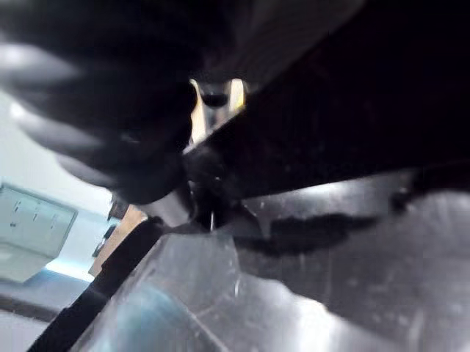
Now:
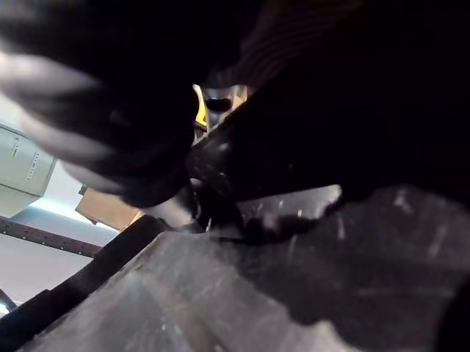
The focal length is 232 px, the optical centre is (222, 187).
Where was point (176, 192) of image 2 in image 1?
on the gripper
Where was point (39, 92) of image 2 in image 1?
on the gripper
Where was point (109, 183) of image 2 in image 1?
on the gripper
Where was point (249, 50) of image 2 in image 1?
on the gripper
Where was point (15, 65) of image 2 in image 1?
on the gripper
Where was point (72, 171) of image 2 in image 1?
on the gripper
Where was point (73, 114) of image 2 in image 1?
on the gripper
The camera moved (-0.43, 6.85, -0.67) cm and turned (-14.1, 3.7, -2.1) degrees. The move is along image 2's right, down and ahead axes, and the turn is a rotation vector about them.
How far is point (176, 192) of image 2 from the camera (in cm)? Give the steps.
Match in image 1: it moves with the camera, so can't triangulate
Depth by eye ≈ 8.8 cm
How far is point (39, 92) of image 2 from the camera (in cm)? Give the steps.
Match in image 1: it moves with the camera, so can't triangulate
Depth by eye ≈ 4.8 cm
